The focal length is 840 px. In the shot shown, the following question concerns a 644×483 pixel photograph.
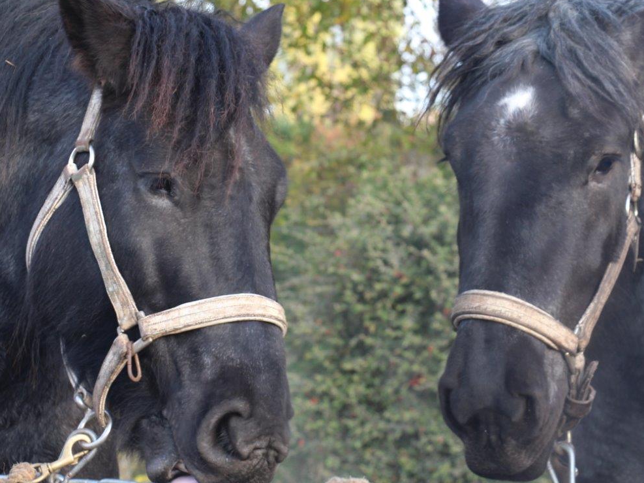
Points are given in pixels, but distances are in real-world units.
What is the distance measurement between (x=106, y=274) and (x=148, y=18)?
76cm

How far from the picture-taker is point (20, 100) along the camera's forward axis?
247cm

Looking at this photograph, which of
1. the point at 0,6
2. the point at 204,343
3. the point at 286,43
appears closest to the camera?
the point at 204,343

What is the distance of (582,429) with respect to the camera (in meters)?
2.92

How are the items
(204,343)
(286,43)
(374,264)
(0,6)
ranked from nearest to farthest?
(204,343)
(0,6)
(374,264)
(286,43)

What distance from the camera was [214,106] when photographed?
2.31 meters

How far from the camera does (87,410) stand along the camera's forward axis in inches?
96.3

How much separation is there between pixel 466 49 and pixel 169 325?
140cm

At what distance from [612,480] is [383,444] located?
270 centimetres

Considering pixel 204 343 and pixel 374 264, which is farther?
pixel 374 264

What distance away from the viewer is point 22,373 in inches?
97.4

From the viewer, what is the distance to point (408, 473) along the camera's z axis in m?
5.28

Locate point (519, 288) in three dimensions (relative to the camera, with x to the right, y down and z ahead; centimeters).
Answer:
(56, 13, 238)

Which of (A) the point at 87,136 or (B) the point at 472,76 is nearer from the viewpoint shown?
(A) the point at 87,136

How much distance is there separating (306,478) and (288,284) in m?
1.34

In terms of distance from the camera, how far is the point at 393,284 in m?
5.40

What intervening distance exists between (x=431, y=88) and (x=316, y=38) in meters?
3.86

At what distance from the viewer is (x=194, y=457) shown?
2.17 metres

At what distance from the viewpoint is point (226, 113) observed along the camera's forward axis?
232 centimetres

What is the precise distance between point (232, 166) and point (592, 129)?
42.4 inches

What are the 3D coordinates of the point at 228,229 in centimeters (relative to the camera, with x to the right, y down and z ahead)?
(-25, -3, 228)

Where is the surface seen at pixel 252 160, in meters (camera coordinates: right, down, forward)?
(-0.20, -0.24, 2.43)

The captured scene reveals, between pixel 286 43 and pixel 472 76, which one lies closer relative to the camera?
pixel 472 76
